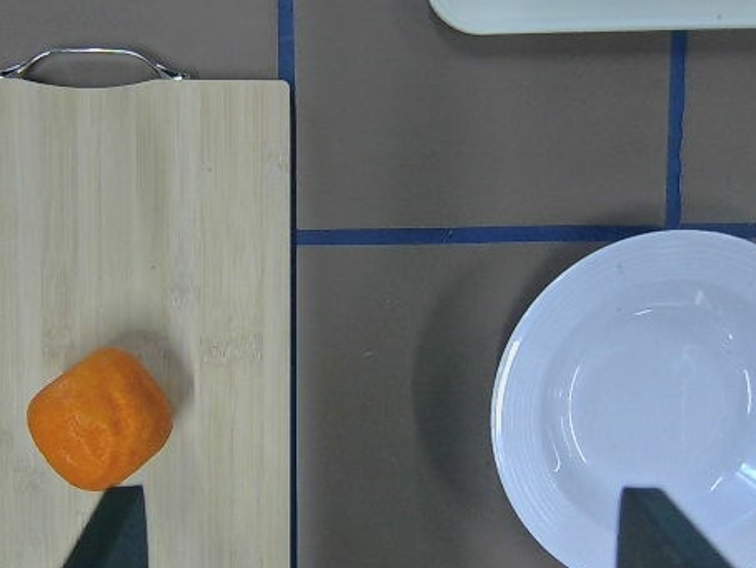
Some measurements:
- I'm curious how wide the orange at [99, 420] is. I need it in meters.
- About 0.073 meters, judging by the image.
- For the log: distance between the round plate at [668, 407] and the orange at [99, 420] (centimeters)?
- It's about 34.9 centimeters.
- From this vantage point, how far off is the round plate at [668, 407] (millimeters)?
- Looks like 486 millimeters.
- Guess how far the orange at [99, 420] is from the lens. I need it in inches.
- It's about 16.7 inches away.
